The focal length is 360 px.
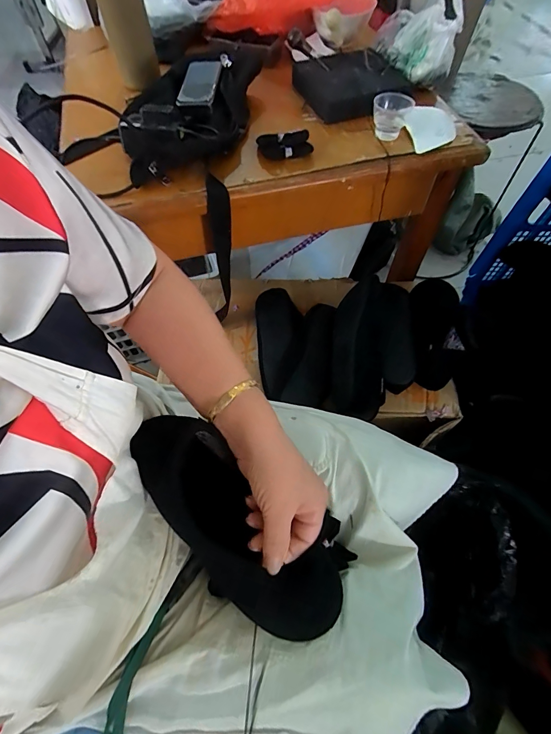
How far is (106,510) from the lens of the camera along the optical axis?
279 millimetres

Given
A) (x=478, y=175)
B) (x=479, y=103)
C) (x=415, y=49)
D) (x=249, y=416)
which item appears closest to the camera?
(x=249, y=416)

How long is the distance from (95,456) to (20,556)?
0.062 meters

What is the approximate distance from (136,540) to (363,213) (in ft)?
1.821

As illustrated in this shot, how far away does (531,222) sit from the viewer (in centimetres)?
85.4

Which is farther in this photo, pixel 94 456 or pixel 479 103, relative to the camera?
pixel 479 103

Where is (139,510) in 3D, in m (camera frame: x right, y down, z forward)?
(-0.115, 0.122, 0.301)

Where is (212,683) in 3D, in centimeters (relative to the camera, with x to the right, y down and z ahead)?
(-5.7, 28.8, 32.3)

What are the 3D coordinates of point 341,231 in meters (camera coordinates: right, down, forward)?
(0.181, -0.373, 0.981)

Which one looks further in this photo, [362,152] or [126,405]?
[362,152]

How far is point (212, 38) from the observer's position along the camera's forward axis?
654 millimetres

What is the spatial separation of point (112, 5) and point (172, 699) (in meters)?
0.882

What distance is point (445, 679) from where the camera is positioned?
353mm

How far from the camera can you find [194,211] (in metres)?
0.493

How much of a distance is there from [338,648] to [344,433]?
0.207 meters

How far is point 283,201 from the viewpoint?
51.2 centimetres

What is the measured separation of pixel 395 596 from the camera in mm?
376

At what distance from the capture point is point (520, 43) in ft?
5.930

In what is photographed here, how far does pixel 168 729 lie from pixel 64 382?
0.345m

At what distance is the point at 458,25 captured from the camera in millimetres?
510

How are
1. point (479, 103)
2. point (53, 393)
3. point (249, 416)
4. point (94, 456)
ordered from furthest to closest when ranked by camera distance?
point (479, 103) → point (249, 416) → point (94, 456) → point (53, 393)

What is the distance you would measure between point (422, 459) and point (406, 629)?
6.82 inches

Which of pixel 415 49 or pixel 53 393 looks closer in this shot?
pixel 53 393
